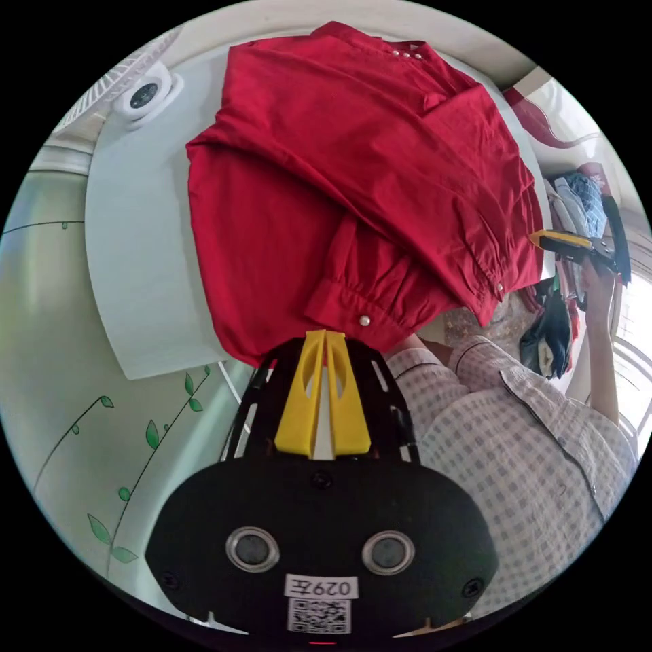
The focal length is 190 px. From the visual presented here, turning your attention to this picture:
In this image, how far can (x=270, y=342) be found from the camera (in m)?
0.21
